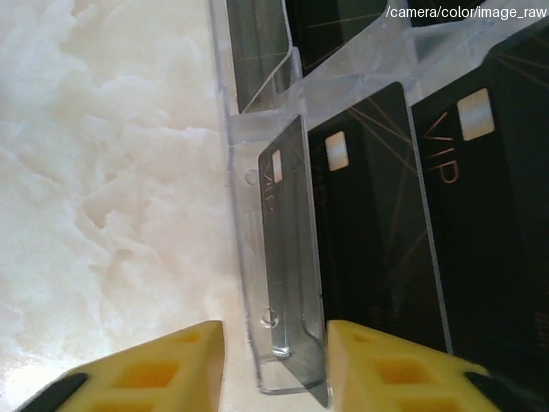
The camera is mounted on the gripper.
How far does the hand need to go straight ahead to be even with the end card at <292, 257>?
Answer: ~0.021 m
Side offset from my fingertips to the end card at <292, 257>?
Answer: 0.005 m to the right
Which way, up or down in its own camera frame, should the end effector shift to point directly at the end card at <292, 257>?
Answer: up
